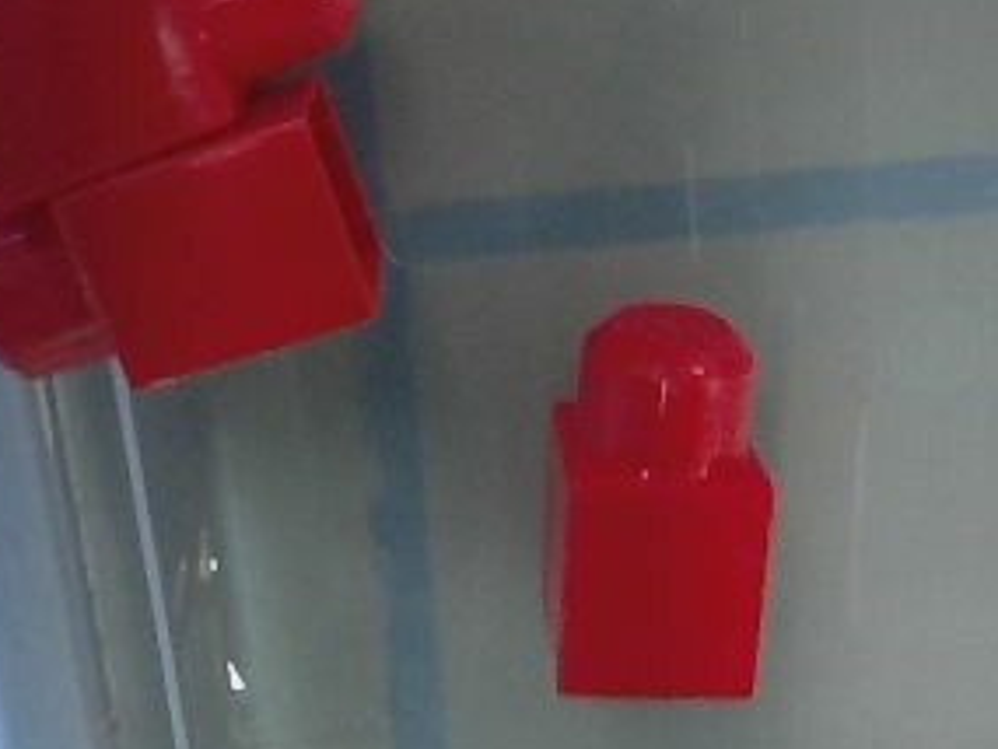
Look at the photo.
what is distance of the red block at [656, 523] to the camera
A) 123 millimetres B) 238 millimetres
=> B)
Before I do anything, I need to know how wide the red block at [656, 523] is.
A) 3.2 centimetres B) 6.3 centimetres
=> A)
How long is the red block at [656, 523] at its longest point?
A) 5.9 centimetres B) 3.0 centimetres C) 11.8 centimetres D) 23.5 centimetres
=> A)
